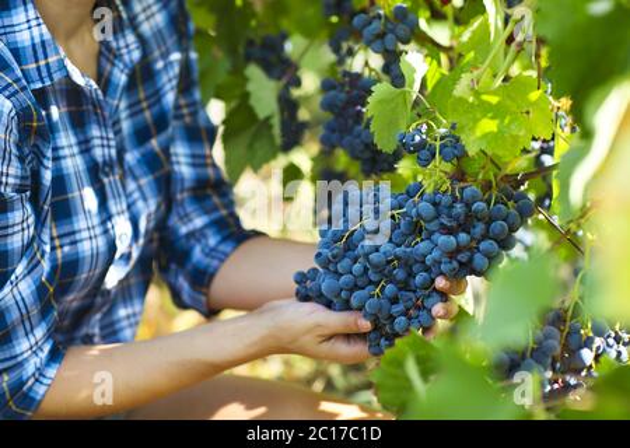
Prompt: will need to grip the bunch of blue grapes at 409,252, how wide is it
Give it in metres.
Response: ~0.13m.

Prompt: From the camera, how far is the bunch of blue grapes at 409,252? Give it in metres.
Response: ~1.31m.

